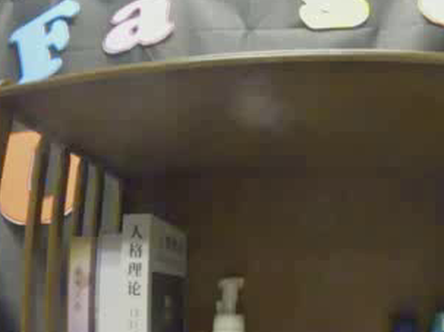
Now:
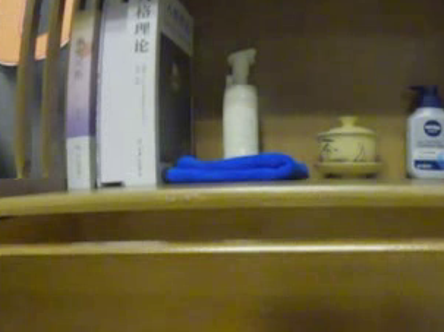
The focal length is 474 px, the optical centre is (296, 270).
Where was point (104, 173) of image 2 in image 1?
out of view
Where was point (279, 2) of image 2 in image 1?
[268, 216]
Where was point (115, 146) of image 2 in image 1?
out of view
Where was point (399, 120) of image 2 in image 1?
out of view
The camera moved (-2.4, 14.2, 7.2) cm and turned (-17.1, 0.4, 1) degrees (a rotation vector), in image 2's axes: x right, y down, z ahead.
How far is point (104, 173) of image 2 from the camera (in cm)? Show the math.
Same point in image 1: out of view, so can't triangulate
Depth ≈ 46.9 cm
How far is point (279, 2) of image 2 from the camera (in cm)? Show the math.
Same point in image 1: (268, 216)
Lens distortion: too large to triangulate
Depth ≈ 55.5 cm
